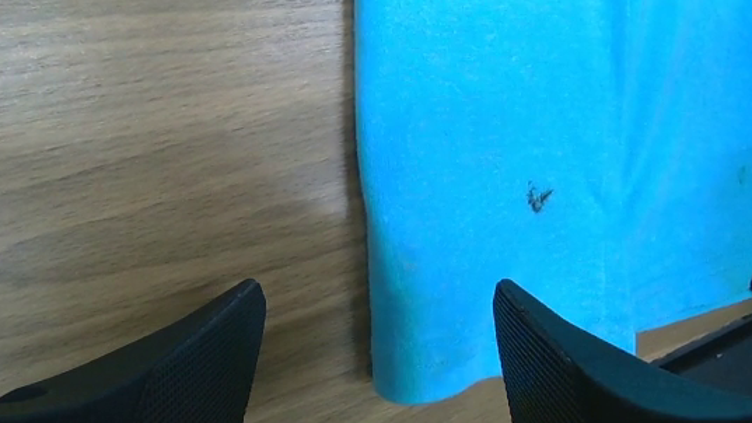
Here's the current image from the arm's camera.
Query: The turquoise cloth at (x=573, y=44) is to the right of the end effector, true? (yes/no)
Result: yes
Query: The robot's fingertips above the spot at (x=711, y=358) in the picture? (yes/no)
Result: yes
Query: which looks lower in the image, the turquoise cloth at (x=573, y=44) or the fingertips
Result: the fingertips
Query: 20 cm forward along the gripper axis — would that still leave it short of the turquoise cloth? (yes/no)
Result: no
